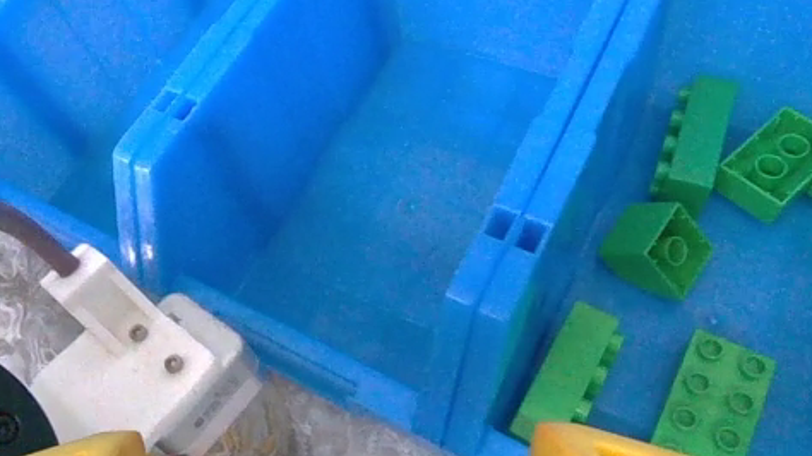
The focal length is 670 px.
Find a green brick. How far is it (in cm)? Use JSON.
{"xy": [658, 249], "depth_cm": 30.0}
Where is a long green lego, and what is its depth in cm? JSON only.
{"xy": [692, 150], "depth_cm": 30.9}
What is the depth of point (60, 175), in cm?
42.9
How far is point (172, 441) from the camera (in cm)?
20.2
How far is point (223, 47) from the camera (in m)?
0.30
